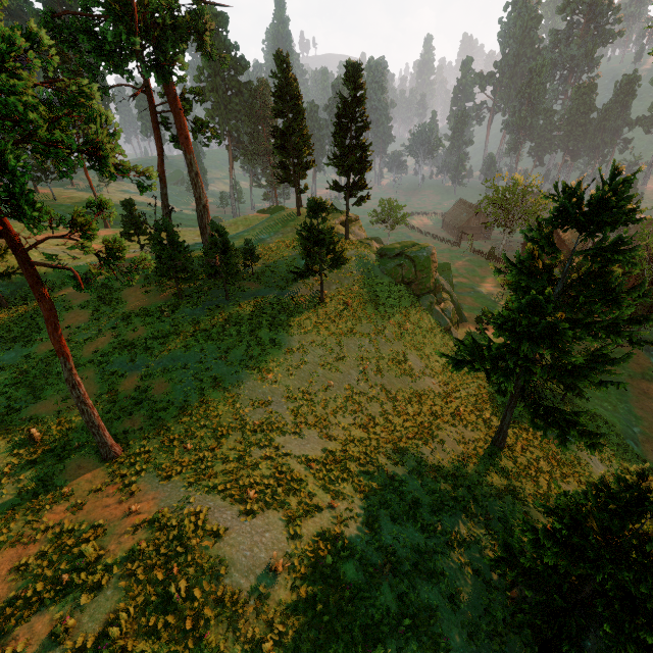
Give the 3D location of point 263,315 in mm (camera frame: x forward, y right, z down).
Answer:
(25484, -4898, -836)

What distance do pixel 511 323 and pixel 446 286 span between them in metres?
26.3

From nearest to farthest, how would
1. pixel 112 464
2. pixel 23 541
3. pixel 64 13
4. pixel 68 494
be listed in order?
pixel 23 541 < pixel 68 494 < pixel 112 464 < pixel 64 13

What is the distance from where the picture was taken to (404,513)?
14.5m

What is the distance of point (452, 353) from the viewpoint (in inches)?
1361

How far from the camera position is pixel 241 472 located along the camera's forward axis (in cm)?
1465

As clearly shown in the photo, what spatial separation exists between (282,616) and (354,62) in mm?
39131

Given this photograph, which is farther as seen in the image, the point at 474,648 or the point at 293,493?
the point at 293,493

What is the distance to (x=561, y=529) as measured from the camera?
984 cm

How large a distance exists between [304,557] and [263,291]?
21.5 meters

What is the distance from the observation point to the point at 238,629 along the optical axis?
352 inches

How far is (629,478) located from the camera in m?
8.17

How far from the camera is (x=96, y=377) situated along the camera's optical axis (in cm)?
2053

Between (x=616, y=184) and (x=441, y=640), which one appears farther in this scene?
(x=616, y=184)

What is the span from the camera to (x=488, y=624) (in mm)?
11391

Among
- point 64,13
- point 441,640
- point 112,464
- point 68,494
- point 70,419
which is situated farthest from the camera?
point 64,13

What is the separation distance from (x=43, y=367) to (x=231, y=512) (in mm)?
17984

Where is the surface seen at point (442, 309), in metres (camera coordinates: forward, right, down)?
(36.53, 12.96, -1.88)

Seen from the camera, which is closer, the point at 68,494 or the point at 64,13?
the point at 68,494

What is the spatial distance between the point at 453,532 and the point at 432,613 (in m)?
4.34

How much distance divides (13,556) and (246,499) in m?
8.75

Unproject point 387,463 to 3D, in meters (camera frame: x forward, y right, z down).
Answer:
(16.98, 3.16, 7.14)

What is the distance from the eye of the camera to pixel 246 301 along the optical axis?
26.7 meters
